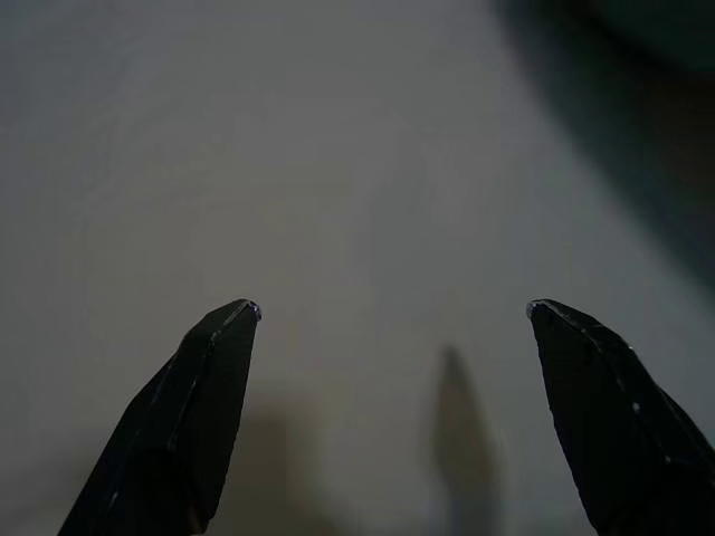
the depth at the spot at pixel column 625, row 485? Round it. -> The depth of the spot at pixel column 625, row 485 is 0.07 m.
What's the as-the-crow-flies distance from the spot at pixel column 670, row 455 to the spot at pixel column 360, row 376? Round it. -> distance from the spot at pixel column 670, row 455 to the spot at pixel column 360, row 376 is roughly 0.09 m
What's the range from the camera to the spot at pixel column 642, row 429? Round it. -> The spot at pixel column 642, row 429 is at a depth of 0.07 m.
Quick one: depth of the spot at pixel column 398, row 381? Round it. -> As far as I can tell, the spot at pixel column 398, row 381 is 0.14 m from the camera.
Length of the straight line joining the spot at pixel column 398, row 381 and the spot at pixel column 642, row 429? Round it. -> Straight-line distance, the spot at pixel column 398, row 381 to the spot at pixel column 642, row 429: 0.08 m.
